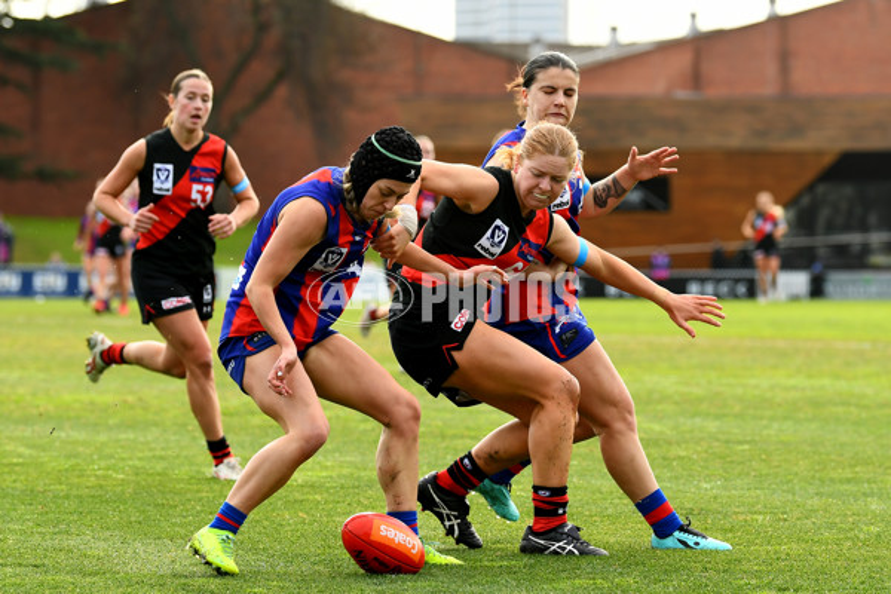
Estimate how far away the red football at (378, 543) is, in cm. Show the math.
Edge pixels: (343, 545), (423, 545)
True size ≈ 30.9 cm
Size in the image = 423 − 343 = 80 px
Focal length ≈ 2730 px
Depth = focal length × true size / size in the image = 2730 × 30.9 / 80 = 1054.5 cm
